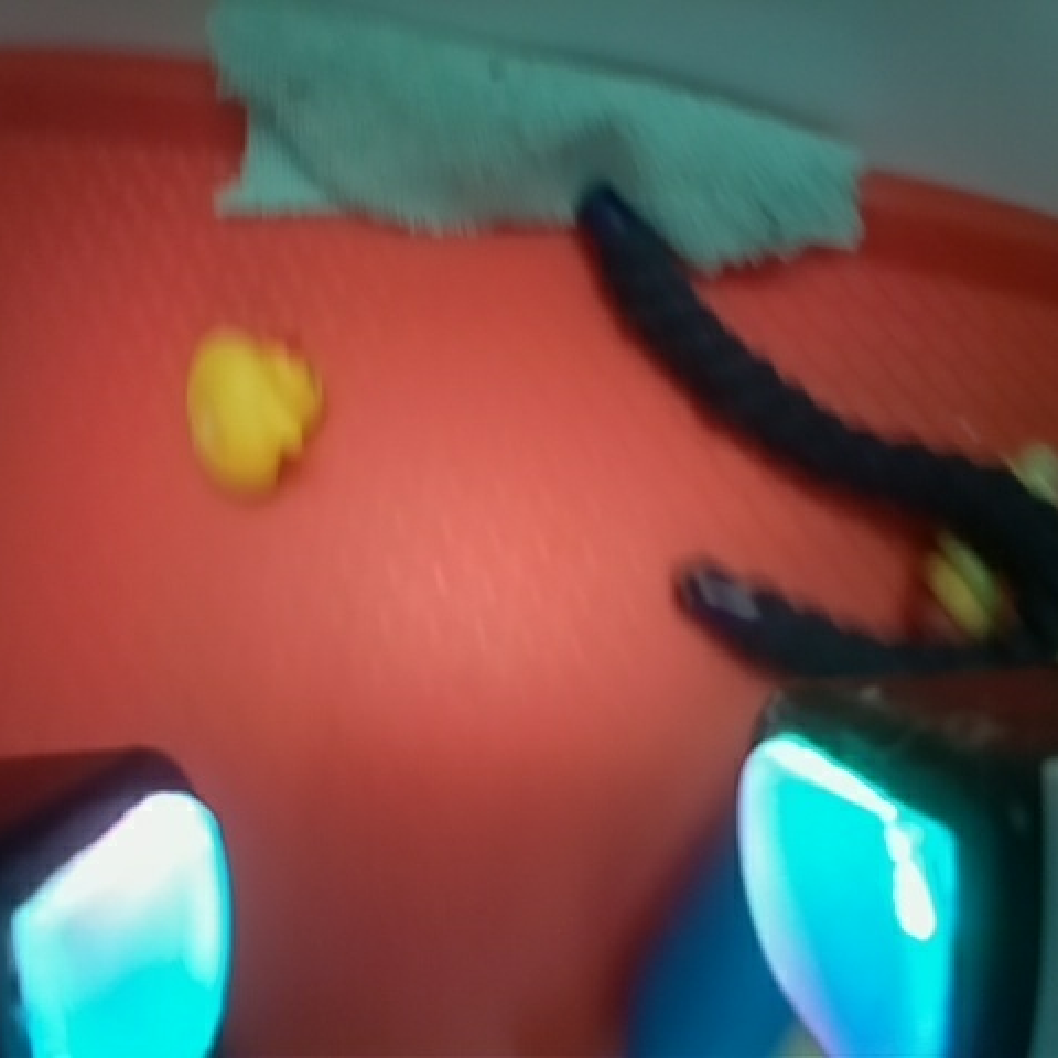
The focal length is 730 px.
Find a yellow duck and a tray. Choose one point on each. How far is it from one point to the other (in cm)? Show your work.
Yellow duck: pixel (250, 404), depth ≈ 15.8 cm
Tray: pixel (479, 616), depth ≈ 17.4 cm
Offset in the image plane ≈ 6.9 cm
Depth offset = 17.4 - 15.8 = 1.6 cm
Distance = √(offset in the image plane² + depth offset²) = √(6.9² + 1.6²) = 7.1 cm
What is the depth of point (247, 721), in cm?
16.7
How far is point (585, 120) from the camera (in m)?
0.16
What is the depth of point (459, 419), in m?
0.18
